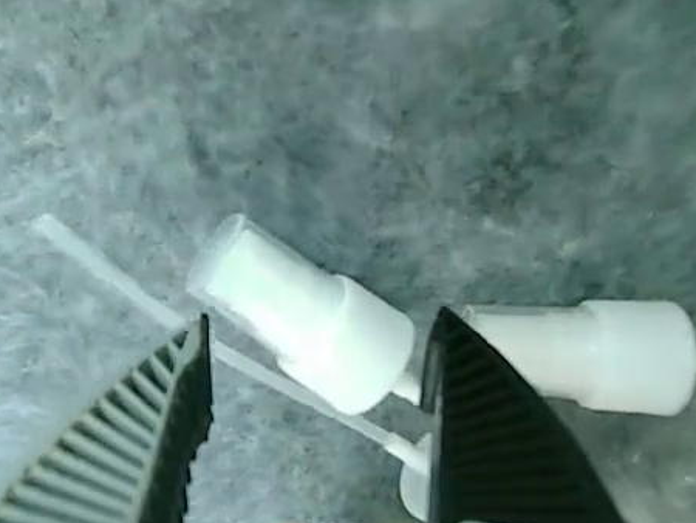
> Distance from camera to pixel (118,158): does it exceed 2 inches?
yes
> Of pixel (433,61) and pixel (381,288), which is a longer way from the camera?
pixel (381,288)
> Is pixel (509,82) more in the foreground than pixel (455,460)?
no
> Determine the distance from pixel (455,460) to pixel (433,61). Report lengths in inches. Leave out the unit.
2.6
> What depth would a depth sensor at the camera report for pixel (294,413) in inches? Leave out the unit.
6.2
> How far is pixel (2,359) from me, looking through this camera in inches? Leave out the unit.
5.6
